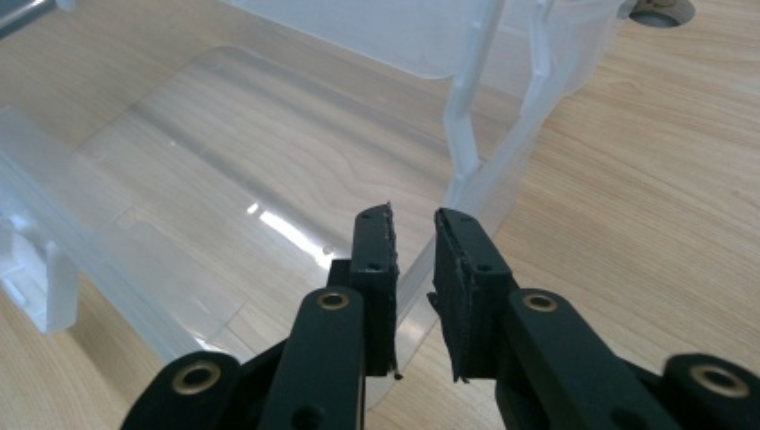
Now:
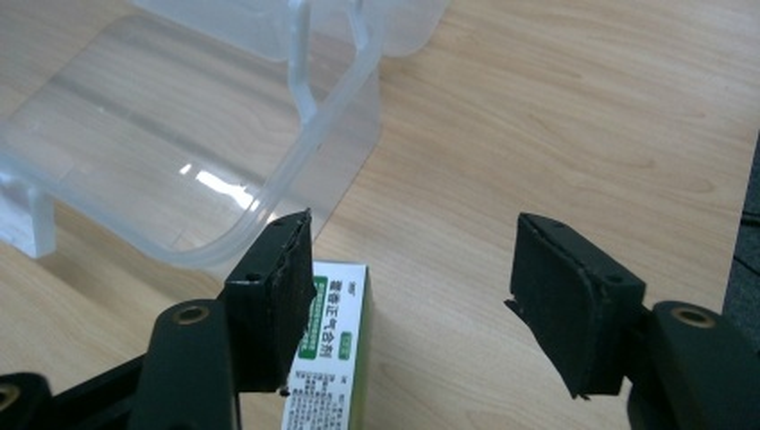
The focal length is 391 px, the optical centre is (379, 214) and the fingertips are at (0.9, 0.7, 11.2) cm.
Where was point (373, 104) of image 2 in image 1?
[526, 158]
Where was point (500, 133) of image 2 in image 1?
[689, 213]
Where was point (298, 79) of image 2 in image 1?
[460, 109]
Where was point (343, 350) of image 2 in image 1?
out of view
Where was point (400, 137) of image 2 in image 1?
[538, 206]
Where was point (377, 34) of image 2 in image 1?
[562, 57]
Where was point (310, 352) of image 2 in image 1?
out of view
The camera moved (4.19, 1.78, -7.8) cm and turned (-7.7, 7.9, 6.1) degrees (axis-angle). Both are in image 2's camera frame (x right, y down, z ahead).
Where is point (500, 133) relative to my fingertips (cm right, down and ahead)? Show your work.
Same point in image 1: (689, 213)
Lens distortion: small
With the camera's turn undone = (689, 213) rotated by (7.7, -7.9, -6.1) degrees = (609, 135)
Disparity in x = 609 − 500 = 109 px
Pixels from centre = 609 − 379 = 230 px
Depth = (focal length × move right − pixels from centre × move ahead) ÷ disparity = (391 × 4.19 − 230 × (-7.8)) ÷ 109 = (1638.29 − (-1794)) ÷ 109 = 3432.29 ÷ 109 = 31.5 cm
Right of the camera = (x − centre x) × depth ÷ focal length = (500 − 379) × 31.5 ÷ 391 = 9.7 cm
Down from the camera = (y − centre y) × depth ÷ focal length = (133 − 214) × 31.5 ÷ 391 = -6.5 cm
From the fingertips = (right, down, depth) − fingertips = (9.7, -6.5, 31.5) − (0.9, 0.7, 11.2) = (8.8, -7.2, 20.3) cm
Would closing now pinch that exact spot? no
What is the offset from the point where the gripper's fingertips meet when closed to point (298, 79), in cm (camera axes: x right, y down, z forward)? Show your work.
Same point in image 1: (460, 109)
Lens distortion: small
With the camera's turn undone = (460, 109) rotated by (7.7, -7.9, -6.1) degrees = (393, 47)
Disparity in x = 393 − 298 = 95 px
Pixels from centre = 393 − 379 = 14 px
Depth = (focal length × move right − pixels from centre × move ahead) ÷ disparity = (391 × 4.19 − 14 × (-7.8)) ÷ 95 = (1638.29 − (-109.2)) ÷ 95 = 1747.49 ÷ 95 = 18.4 cm
Right of the camera = (x − centre x) × depth ÷ focal length = (298 − 379) × 18.4 ÷ 391 = -3.8 cm
Down from the camera = (y − centre y) × depth ÷ focal length = (79 − 214) × 18.4 ÷ 391 = -6.4 cm
From the fingertips = (right, down, depth) − fingertips = (-3.8, -6.4, 18.4) − (0.9, 0.7, 11.2) = (-4.7, -7.1, 7.2) cm
Would closing now pinch that exact spot? no
